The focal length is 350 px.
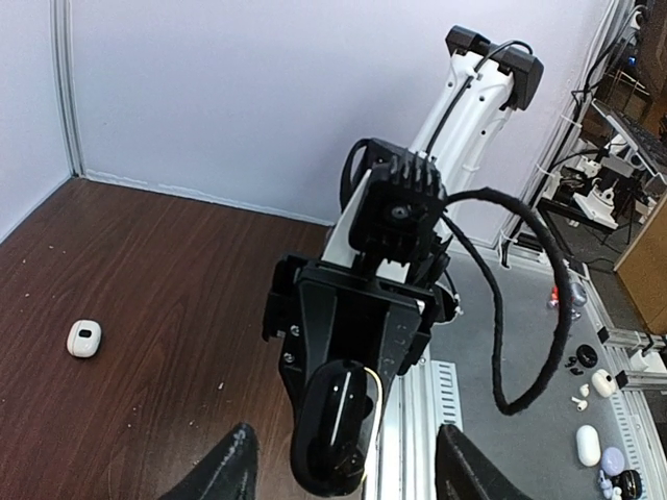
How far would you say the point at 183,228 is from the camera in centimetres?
58.9

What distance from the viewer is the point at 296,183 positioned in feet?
2.247

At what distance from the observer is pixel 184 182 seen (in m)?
0.701

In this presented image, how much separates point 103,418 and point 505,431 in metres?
0.517

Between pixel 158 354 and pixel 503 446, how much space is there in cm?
47.2

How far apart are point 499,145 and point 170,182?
2.260 ft

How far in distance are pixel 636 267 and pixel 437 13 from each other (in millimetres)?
2890

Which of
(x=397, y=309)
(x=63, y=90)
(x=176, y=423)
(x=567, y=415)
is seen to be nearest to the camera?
(x=397, y=309)

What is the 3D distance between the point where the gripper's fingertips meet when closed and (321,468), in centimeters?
2.7

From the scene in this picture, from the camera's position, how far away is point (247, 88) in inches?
22.23

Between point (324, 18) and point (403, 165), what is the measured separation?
49.2 centimetres

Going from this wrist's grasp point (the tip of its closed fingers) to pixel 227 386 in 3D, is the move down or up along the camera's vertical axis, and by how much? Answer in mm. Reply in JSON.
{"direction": "down", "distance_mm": 101}

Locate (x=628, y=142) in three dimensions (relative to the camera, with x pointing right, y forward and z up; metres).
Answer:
(0.466, 0.416, 0.192)

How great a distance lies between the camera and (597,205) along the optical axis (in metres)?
1.012

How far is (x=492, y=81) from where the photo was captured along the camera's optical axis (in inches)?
11.21

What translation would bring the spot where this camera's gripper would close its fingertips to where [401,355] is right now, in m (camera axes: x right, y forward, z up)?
(0.028, 0.071, 0.007)

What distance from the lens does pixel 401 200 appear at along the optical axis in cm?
14.7

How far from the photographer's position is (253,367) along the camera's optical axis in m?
0.423

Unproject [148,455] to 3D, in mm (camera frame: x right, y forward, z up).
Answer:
(-212, 304, -214)

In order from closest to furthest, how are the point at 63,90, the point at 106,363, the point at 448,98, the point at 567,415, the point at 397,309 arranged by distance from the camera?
the point at 397,309 → the point at 448,98 → the point at 106,363 → the point at 567,415 → the point at 63,90

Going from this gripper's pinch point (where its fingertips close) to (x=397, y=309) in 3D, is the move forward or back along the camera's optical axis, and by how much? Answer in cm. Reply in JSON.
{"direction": "forward", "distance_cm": 9.0}

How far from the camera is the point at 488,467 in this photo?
0.066m

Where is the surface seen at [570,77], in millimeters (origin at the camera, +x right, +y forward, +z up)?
(413, 482, 331)

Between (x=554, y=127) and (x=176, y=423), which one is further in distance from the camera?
(x=554, y=127)

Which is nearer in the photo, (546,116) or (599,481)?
(599,481)

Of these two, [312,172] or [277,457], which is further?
[312,172]

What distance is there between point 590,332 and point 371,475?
1.801 feet
